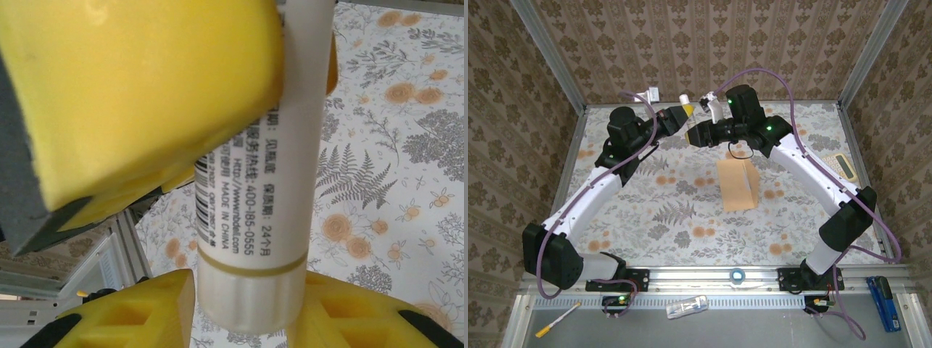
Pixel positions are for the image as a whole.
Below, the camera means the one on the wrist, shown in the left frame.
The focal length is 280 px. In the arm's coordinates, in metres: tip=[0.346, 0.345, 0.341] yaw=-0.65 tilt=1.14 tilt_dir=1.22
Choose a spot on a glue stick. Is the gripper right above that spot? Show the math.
Glue stick: pixel (272, 160)
Spot straight below the gripper: (237, 281)
Gap right in the image ~ 0.038 m
Gap up in the image ~ 0.003 m
Image right, in the arm's axes = (cos(yaw), sin(yaw)) = (cos(-0.65), sin(-0.65)) = (0.796, -0.605)
Image up, in the arm's axes = (-sin(yaw), cos(yaw)) = (0.605, 0.796)
Move = gap right * image right + gap up * image up = 0.038 * (0.796, -0.605) + 0.003 * (0.605, 0.796) = (0.032, -0.021) m
Target = tip + move = (0.346, 0.345) + (0.032, -0.021) = (0.378, 0.324) m
Distance to move = sqrt(0.032**2 + (-0.021)**2) = 0.038 m
Lined up (within 0.02 m)? 0.038 >= 0.02, so no
